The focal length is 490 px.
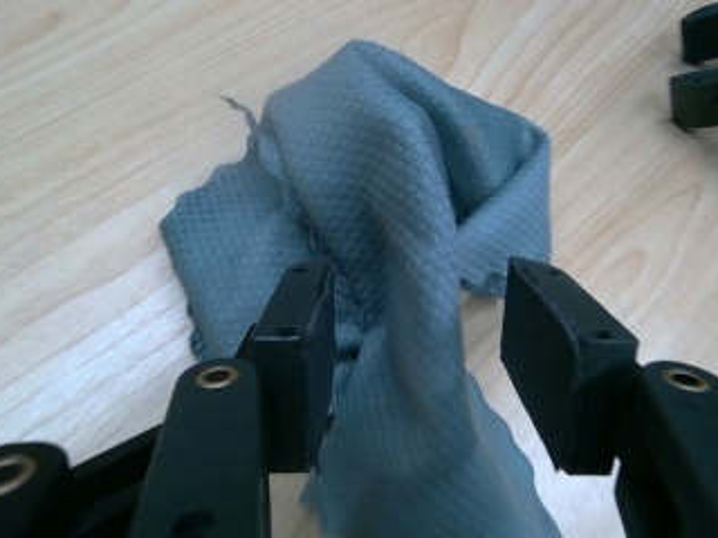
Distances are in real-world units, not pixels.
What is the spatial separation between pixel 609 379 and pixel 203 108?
0.554 feet

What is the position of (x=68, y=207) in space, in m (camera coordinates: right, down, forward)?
(-0.095, -0.020, 0.162)

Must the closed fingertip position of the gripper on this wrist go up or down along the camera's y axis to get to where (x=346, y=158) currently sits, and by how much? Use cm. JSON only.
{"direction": "up", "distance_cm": 3.5}

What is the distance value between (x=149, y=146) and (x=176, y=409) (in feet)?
0.453

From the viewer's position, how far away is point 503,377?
0.153m

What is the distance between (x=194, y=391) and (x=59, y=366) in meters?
0.097

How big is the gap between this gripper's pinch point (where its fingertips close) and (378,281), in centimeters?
1.8

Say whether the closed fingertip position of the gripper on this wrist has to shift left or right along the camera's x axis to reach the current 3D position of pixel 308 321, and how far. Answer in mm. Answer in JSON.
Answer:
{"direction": "left", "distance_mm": 21}

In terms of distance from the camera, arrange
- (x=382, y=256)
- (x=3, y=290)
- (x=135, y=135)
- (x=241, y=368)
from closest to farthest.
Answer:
(x=241, y=368) < (x=382, y=256) < (x=3, y=290) < (x=135, y=135)

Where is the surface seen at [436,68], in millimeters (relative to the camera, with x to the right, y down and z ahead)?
(34, -87, 211)

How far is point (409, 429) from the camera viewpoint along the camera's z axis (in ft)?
0.303

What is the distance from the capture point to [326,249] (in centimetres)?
15.4

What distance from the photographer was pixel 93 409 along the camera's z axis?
136mm

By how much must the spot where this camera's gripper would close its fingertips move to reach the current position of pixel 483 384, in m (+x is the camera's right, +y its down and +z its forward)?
(0.026, 0.029, 0.039)

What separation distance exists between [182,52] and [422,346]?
0.169 m

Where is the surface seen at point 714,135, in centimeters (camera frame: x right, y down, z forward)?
(16.1, -6.0, 21.4)

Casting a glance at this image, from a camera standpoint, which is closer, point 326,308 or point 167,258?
point 326,308

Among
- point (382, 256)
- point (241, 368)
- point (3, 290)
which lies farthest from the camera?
point (3, 290)

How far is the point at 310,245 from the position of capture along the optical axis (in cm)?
15.6

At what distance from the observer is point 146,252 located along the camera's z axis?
0.158 metres

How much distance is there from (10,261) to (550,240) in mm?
173

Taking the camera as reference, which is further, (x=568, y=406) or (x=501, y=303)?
(x=501, y=303)

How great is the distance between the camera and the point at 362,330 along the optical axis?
5.34 inches

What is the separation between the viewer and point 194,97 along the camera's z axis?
0.616 feet

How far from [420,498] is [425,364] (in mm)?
24

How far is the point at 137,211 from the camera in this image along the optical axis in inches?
6.46

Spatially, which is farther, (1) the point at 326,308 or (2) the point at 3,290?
(2) the point at 3,290
